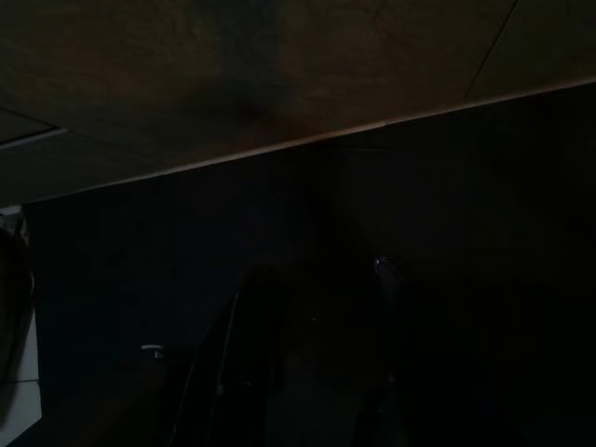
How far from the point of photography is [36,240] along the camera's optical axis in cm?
93.0

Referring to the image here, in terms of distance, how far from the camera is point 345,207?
2.392 ft

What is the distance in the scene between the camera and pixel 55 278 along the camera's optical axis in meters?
0.910

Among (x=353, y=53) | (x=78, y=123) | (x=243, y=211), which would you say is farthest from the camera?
(x=243, y=211)

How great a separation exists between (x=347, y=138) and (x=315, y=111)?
19.0cm

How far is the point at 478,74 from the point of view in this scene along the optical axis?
0.493 meters

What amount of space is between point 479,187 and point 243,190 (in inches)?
17.95

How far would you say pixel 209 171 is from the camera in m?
0.814

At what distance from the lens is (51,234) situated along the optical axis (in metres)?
0.918

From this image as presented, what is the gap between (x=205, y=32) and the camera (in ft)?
1.028

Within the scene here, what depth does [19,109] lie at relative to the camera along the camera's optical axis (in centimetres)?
39.7

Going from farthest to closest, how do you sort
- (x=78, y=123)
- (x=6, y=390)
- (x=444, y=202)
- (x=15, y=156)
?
(x=6, y=390) → (x=444, y=202) → (x=15, y=156) → (x=78, y=123)

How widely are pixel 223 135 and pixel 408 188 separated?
0.347m

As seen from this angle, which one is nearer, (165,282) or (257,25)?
(257,25)

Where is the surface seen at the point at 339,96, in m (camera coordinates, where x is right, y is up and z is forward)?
(0.055, 0.159, 0.497)

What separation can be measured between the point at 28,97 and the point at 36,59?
81 millimetres

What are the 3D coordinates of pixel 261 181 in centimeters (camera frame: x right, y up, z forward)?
(-7.6, 7.3, 77.8)

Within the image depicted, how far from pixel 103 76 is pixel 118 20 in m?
0.091

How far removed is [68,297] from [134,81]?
0.730 meters

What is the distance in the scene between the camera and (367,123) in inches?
25.15

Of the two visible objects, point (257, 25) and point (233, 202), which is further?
point (233, 202)

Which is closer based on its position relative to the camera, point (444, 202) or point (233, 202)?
point (444, 202)

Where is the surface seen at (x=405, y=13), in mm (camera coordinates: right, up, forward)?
(96, 180, 330)
